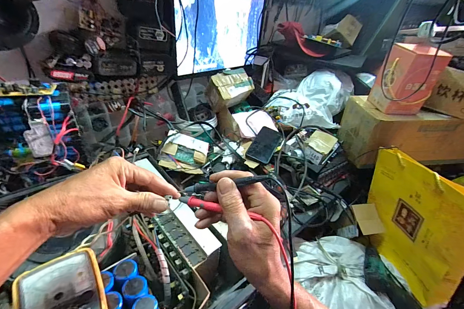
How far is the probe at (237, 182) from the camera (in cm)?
29.5
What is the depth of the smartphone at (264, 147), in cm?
77.6
